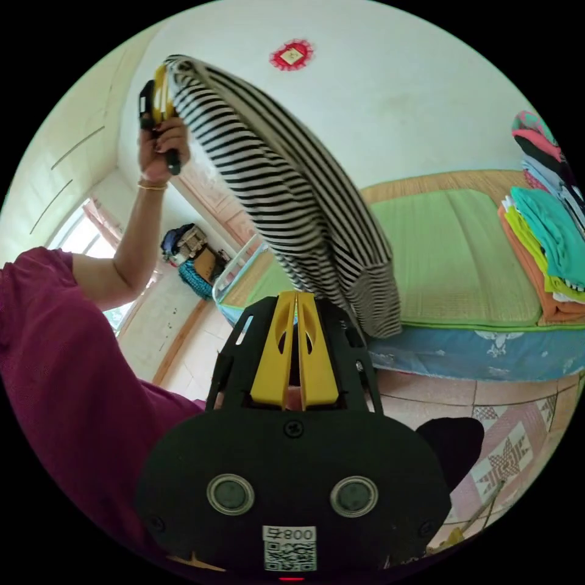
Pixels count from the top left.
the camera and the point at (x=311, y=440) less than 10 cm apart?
yep
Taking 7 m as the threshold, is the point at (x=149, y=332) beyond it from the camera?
nope
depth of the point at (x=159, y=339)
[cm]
roughly 291.0 cm
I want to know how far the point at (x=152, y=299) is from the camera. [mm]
roughly 2926 mm
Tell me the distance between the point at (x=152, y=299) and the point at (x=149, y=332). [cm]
roughly 70.5 cm
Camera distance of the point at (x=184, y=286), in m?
roughly 3.355 m
